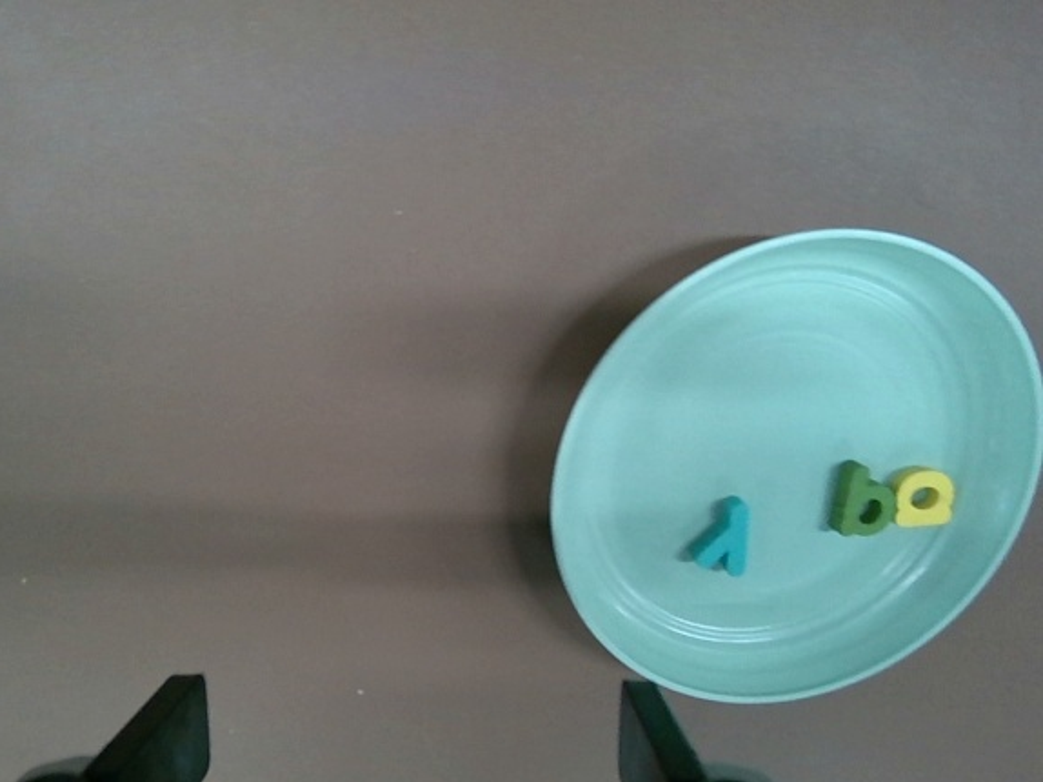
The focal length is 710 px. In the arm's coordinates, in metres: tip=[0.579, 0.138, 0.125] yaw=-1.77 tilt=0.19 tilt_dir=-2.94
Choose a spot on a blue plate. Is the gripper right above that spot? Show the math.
Blue plate: pixel (818, 350)
Going straight down, the gripper lands at: (412, 495)
Offset right in the picture ≈ 0.162 m
Offset up in the picture ≈ 0.057 m
Picture right, in the arm's axes = (cos(yaw), sin(yaw)) = (cos(-1.77), sin(-1.77)) = (-0.198, -0.980)
Picture up, in the arm's axes = (-sin(yaw), cos(yaw)) = (0.980, -0.198)
Move = offset right × picture right + offset up × picture up = 0.162 × (-0.198, -0.980) + 0.057 × (0.980, -0.198) = (0.024, -0.170) m
New position = tip + move = (0.579, 0.138) + (0.024, -0.170) = (0.603, -0.032) m
Length of the move = √(0.024² + (-0.170)²) = 0.172 m
Lined up (within 0.02 m)? 0.172 ≥ 0.02, so no
